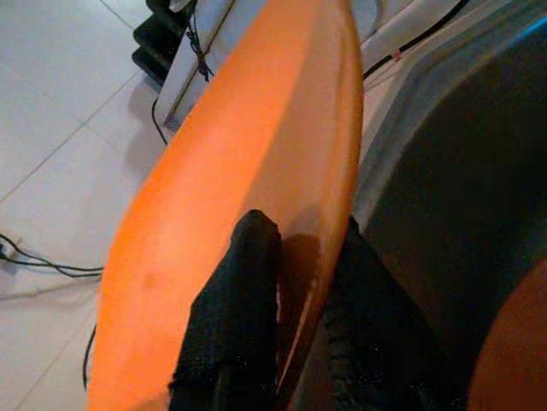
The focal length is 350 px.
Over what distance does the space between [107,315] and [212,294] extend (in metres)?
0.187

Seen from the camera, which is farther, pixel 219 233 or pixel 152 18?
pixel 152 18

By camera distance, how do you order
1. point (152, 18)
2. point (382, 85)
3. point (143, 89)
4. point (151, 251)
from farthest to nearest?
point (143, 89) > point (152, 18) > point (382, 85) > point (151, 251)

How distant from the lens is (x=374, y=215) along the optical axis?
25.0cm

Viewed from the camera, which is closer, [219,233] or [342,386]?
[342,386]

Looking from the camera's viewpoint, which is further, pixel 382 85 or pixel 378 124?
pixel 382 85

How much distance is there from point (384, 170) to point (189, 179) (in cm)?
15.0

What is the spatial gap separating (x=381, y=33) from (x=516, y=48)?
177 millimetres

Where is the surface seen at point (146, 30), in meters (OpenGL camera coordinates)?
(-0.262, 0.358, -0.705)

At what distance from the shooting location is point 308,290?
2.87 inches

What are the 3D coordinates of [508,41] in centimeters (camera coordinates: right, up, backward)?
(17.5, 12.0, -25.3)

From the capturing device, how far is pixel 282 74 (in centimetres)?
15.7

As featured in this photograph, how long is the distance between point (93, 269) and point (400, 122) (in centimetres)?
72.8

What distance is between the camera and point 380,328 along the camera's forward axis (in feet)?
0.201

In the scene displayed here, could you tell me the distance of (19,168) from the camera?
0.728 m

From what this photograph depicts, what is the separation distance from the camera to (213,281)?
7.1 centimetres

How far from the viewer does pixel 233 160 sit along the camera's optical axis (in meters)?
0.184

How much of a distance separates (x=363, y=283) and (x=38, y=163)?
2.847ft

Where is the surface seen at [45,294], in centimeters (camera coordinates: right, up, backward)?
(-48.3, -19.5, -72.4)

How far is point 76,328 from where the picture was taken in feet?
2.428

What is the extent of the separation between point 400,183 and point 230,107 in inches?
5.65

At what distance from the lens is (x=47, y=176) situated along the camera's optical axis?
2.460 ft

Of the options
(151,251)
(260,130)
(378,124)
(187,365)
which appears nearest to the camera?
(187,365)
